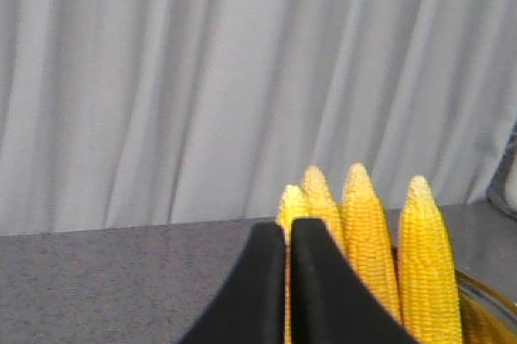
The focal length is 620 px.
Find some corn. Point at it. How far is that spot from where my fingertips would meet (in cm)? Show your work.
Where the fingertips would meet: pixel (284, 261), depth ≈ 12.0 cm
Corn: pixel (428, 285), depth ≈ 51.6 cm
Forward = object depth − fingertip depth = 51.6 − 12.0 = 39.6 cm
Right of the fingertips ≈ 12.0 cm
Down from the fingertips ≈ 11.8 cm
Distance = √(forward² + right² + down²) = √(39.6² + 12.0² + 11.8²) = 43.0 cm
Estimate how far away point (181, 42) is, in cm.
74.2
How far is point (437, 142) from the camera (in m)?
1.005
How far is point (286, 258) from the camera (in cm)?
10.0
